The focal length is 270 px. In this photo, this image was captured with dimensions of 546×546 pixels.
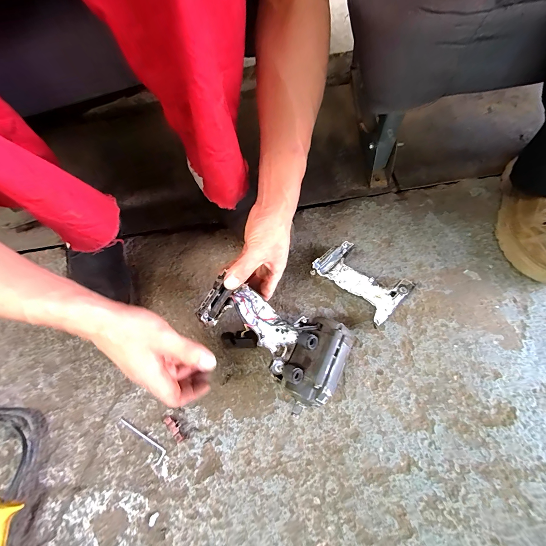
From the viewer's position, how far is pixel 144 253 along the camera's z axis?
52.3cm

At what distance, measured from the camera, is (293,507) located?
0.35 m

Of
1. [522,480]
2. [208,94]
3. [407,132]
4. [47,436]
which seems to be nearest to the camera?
[208,94]

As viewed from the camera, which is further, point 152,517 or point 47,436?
point 47,436

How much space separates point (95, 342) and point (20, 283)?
8.9 centimetres

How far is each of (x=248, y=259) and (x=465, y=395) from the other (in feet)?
1.22

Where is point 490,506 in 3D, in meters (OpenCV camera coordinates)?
(0.273, 0.293, 0.337)

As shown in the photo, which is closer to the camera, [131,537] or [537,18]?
[537,18]

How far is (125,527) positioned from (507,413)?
54.1 centimetres

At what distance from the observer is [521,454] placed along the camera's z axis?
0.36 metres

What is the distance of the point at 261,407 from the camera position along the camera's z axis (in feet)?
1.31

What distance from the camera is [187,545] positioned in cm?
34.1

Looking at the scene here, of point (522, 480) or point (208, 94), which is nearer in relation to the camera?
point (208, 94)

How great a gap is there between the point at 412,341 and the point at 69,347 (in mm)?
566

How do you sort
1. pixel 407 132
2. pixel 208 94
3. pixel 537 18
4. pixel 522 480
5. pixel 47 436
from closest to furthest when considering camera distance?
pixel 208 94 → pixel 537 18 → pixel 522 480 → pixel 47 436 → pixel 407 132

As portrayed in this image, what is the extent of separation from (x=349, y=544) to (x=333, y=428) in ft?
0.41

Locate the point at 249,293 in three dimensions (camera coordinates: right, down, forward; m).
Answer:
(-0.034, 0.029, 0.384)

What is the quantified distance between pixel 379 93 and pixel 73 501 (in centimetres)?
71.9

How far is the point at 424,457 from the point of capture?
364 mm

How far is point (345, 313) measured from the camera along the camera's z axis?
0.45 meters

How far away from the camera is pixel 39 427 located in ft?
1.31

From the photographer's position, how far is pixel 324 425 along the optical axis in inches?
15.20

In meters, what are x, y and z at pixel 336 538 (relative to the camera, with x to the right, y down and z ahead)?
(0.079, 0.331, 0.335)
